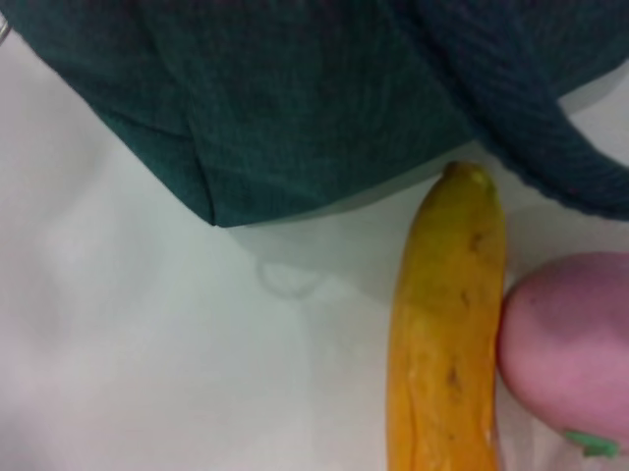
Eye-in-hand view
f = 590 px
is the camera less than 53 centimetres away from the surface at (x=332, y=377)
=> yep
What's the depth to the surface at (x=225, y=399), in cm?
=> About 23.5 centimetres.
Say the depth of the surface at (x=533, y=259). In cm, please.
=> 23.4 centimetres, roughly.
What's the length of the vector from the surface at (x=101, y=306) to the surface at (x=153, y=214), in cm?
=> That's roughly 4.4 centimetres.
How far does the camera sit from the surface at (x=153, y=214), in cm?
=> I'd say 25.6 centimetres.
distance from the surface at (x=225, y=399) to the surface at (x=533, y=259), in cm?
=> The distance is about 13.3 centimetres.
